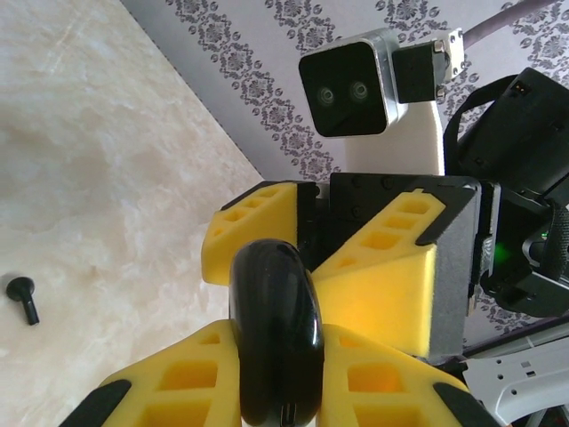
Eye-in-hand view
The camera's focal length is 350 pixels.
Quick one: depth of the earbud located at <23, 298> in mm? 221
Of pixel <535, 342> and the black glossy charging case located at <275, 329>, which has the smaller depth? black glossy charging case located at <275, 329>
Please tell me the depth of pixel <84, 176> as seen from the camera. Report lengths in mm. 320
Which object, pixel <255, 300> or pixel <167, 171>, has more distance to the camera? pixel <167, 171>
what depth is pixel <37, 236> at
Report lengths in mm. 258
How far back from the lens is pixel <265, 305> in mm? 75
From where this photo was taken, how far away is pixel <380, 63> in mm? 141
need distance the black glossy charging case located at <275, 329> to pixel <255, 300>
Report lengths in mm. 8
